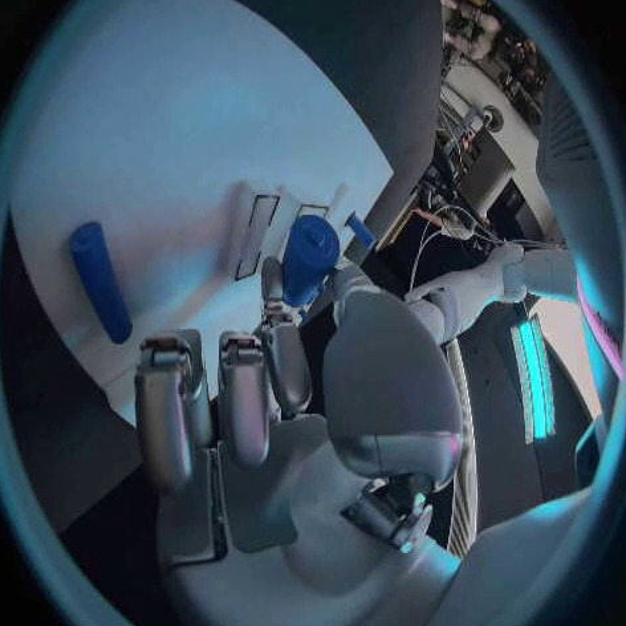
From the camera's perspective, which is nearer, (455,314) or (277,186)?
(277,186)

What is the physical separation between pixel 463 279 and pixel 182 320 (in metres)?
0.472

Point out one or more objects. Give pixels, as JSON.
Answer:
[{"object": "blue rod", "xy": [100, 279]}]

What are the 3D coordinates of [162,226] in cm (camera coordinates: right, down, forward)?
(-7.0, -3.3, 6.2)

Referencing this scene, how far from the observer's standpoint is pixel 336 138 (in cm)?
11.2

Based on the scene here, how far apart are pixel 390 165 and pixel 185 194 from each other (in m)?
0.278

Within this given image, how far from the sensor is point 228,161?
6.9 cm

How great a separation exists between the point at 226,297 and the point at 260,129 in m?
0.109

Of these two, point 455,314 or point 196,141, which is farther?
point 455,314

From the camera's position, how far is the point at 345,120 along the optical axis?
0.339 ft

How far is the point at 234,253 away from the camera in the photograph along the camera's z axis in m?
0.115

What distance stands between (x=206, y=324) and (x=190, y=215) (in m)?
0.092

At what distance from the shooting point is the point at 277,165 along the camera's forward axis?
94 millimetres

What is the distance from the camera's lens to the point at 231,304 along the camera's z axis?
0.514 feet

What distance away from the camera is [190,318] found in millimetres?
120

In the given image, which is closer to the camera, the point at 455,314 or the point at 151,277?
the point at 151,277

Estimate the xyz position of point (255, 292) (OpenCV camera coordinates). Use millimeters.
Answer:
(-59, -17, 178)

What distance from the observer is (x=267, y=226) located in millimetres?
107
